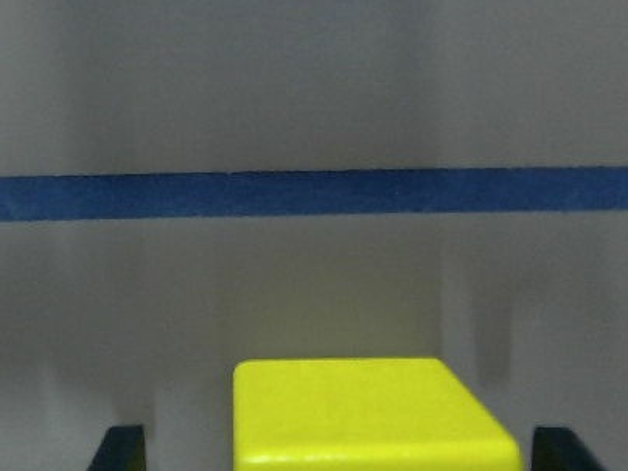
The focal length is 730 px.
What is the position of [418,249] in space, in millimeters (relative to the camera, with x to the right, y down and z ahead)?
(25, 3, 177)

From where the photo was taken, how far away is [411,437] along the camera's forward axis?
13.2cm

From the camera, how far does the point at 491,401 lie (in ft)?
0.609

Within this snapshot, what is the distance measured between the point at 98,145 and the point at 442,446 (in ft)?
0.323

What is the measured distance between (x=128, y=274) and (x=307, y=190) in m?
0.047

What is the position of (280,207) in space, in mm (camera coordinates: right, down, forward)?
(-8, -7, 172)

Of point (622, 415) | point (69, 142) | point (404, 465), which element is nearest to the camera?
point (404, 465)

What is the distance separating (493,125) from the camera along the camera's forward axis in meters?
0.174

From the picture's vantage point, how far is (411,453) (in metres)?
0.129

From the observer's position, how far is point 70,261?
0.553ft

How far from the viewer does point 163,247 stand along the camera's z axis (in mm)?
170

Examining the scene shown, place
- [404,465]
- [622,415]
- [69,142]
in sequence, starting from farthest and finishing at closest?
[622,415] → [69,142] → [404,465]

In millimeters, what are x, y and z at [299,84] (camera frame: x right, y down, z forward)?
(-3, -35, 167)

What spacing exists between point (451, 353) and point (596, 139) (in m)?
0.062

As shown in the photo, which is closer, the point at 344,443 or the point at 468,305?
the point at 344,443

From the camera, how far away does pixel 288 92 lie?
167 millimetres

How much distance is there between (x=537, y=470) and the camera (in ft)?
0.471

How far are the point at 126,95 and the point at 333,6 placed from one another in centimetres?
5.1

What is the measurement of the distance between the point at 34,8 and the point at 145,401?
9.5cm

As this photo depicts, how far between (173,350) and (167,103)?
0.193 feet

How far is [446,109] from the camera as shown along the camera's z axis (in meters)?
0.172

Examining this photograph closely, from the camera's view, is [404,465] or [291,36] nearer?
[404,465]

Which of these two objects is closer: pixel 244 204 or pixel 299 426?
pixel 299 426
